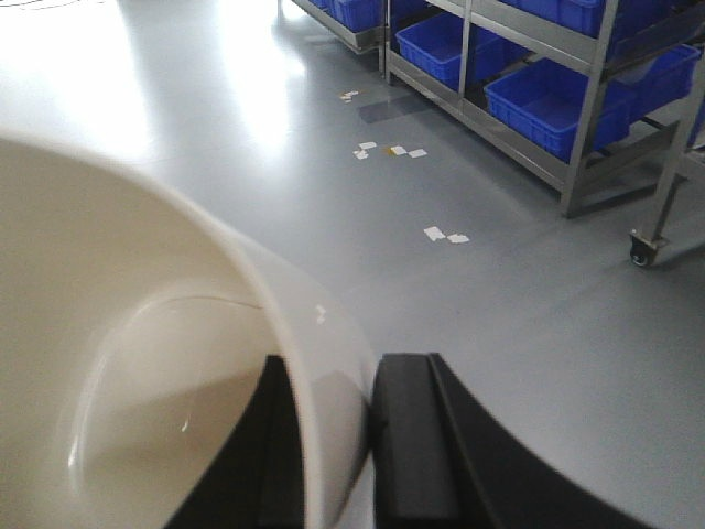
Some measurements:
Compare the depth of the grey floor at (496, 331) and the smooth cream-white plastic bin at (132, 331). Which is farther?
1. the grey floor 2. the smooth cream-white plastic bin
1
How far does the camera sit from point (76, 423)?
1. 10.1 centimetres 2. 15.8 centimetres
2
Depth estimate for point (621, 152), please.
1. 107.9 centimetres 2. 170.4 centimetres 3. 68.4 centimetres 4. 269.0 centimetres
2
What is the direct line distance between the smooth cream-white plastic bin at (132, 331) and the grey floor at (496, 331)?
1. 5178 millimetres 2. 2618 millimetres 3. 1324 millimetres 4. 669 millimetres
3
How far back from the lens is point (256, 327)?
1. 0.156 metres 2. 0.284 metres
1
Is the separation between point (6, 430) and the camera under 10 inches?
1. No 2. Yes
2
